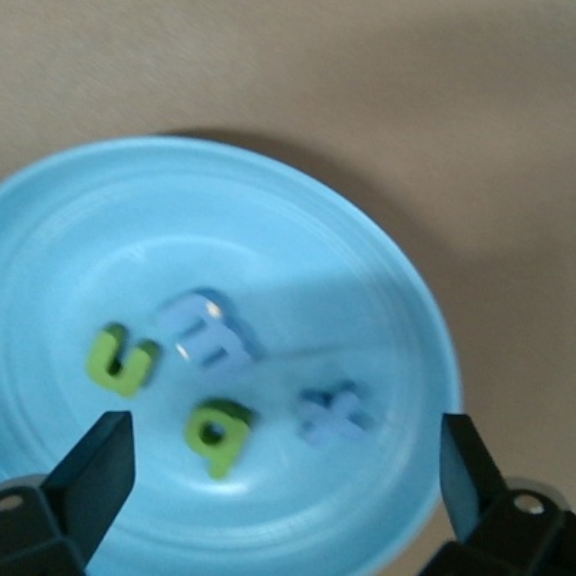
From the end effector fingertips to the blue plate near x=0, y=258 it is 0.13 meters.
